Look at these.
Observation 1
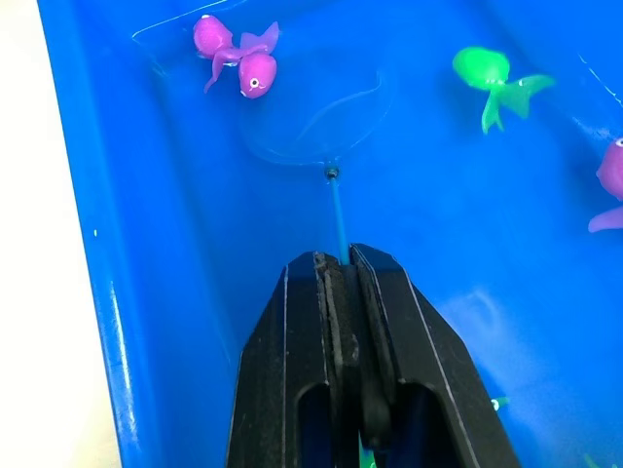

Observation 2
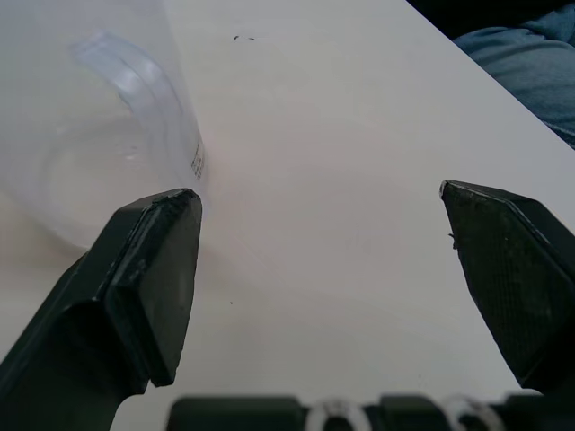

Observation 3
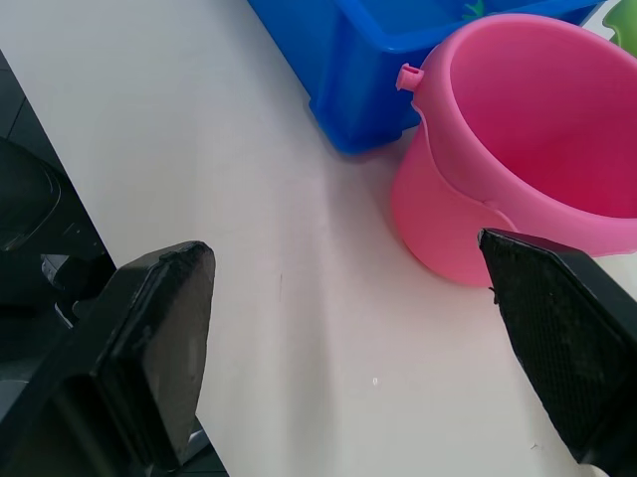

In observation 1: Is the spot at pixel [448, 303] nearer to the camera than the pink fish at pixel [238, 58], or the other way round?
The spot at pixel [448, 303]
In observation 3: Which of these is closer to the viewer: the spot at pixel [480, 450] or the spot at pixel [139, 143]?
The spot at pixel [480, 450]
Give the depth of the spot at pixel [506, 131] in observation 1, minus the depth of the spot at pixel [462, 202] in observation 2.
75 millimeters
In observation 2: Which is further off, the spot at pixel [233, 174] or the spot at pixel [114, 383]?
The spot at pixel [233, 174]
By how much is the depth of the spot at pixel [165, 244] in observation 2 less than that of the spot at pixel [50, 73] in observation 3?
166 millimeters
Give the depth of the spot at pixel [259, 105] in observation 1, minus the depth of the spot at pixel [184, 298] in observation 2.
97 millimeters
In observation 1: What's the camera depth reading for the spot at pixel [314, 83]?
Approximately 179 millimeters
